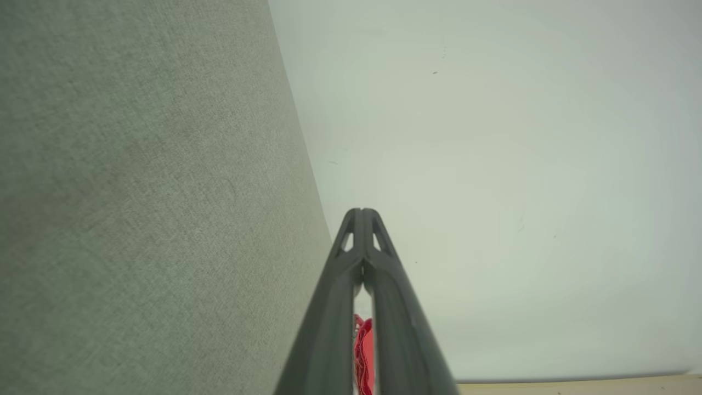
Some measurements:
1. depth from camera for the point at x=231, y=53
9.2 inches
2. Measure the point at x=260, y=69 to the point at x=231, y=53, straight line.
2.6 inches
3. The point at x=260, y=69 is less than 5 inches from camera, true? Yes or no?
No
